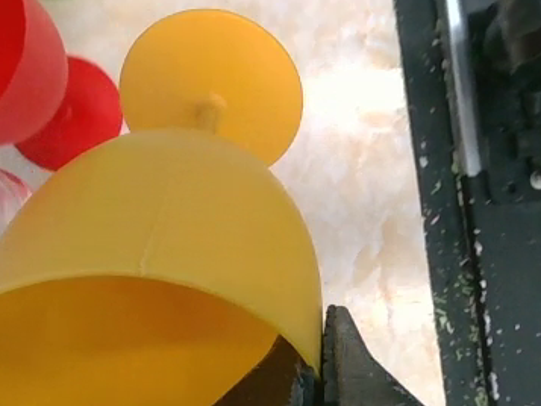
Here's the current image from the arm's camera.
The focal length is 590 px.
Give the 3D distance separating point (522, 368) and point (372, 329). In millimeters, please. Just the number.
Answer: 107
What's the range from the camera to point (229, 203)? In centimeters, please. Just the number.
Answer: 11.7
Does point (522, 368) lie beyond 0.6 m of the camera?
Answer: No.
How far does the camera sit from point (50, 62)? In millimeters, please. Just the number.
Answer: 263
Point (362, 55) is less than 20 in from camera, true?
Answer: Yes.
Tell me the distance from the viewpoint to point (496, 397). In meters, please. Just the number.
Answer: 0.383
